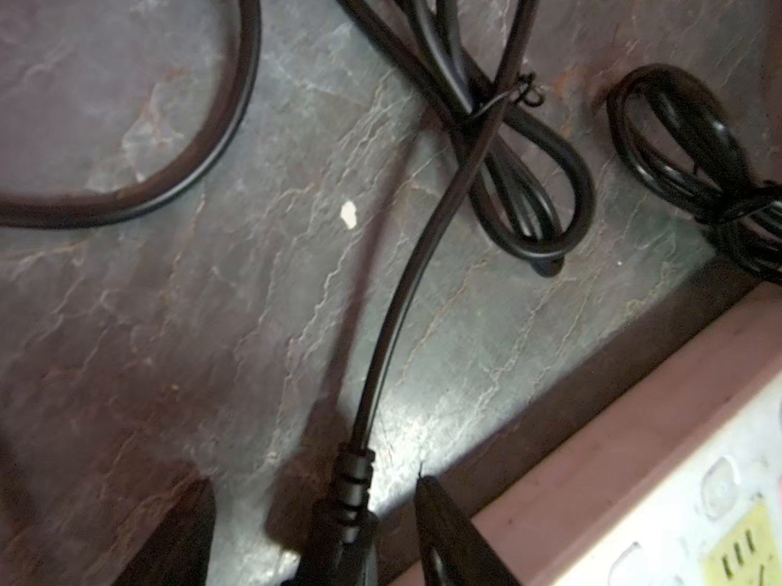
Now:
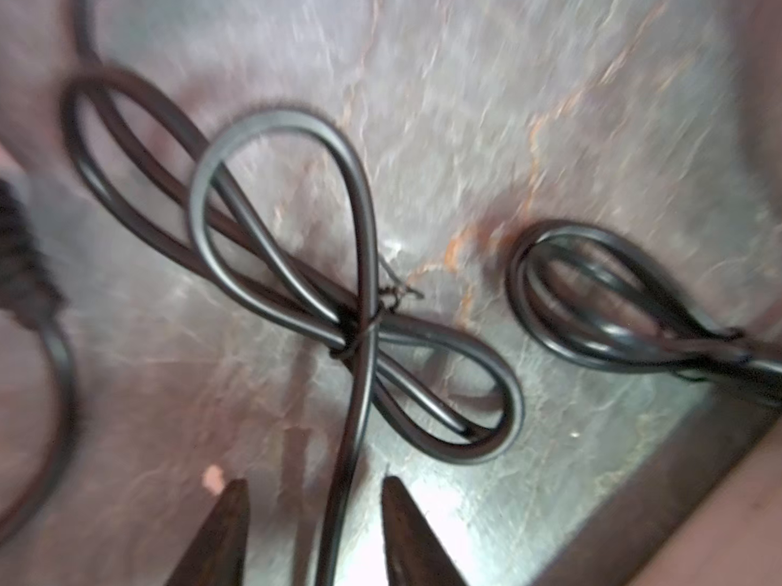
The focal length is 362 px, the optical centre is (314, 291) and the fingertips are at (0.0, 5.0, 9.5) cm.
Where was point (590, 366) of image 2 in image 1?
[658, 191]
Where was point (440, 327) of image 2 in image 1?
[550, 132]
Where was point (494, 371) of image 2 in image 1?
[586, 181]
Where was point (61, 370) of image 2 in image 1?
[247, 49]
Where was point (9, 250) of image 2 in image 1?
out of view
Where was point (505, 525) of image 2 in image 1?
[562, 320]
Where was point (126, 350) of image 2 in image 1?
[290, 66]
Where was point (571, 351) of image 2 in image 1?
[654, 178]
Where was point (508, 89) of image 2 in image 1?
out of view
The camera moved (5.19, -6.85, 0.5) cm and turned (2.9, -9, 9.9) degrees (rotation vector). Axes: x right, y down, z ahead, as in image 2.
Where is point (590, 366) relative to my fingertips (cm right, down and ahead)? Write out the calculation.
Match in image 1: (658, 191)
Lens distortion: small
Without the rotation = (658, 191) rotated by (-2.9, 9, -9.9) degrees = (751, 122)
Disparity in y = 122 - 366 = -244 px
Pixels from centre = 122 - 291 = -169 px
Depth = (focal length · move down - pixels from centre · move ahead) / disparity = (362 · (-6.85) - (-169) · 0.5) / (-244) = (-2479.7 - (-84.5)) / (-244) = -2395.2 / (-244) = 9.8 cm
Right of the camera = (x - centre x) · depth / focal length = (590 - 314) · 9.8 / 362 = 7.5 cm
Down from the camera = (y - centre y) · depth / focal length = (366 - 291) · 9.8 / 362 = 2.0 cm
From the fingertips = (right, down, depth) - fingertips = (7.5, 2.0, 9.8) - (0.0, 5.0, 9.5) = (7.5, -3.0, 0.3) cm
Is that point where the fingertips would close? no
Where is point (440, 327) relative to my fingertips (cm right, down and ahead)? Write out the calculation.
Match in image 1: (550, 132)
Lens distortion: small
Without the rotation = (550, 132) rotated by (-2.9, 9, -9.9) degrees = (599, 90)
Disparity in y = 90 - 327 = -237 px
Pixels from centre = 90 - 291 = -201 px
Depth = (focal length · move down - pixels from centre · move ahead) / disparity = (362 · (-6.85) - (-201) · 0.5) / (-237) = (-2479.7 - (-100.5)) / (-237) = -2379.2 / (-237) = 10.0 cm
Right of the camera = (x - centre x) · depth / focal length = (440 - 314) · 10.0 / 362 = 3.5 cm
Down from the camera = (y - centre y) · depth / focal length = (327 - 291) · 10.0 / 362 = 1.0 cm
From the fingertips = (right, down, depth) - fingertips = (3.5, 1.0, 10.0) - (0.0, 5.0, 9.5) = (3.5, -4.0, 0.5) cm
Is that point where the fingertips would close? no
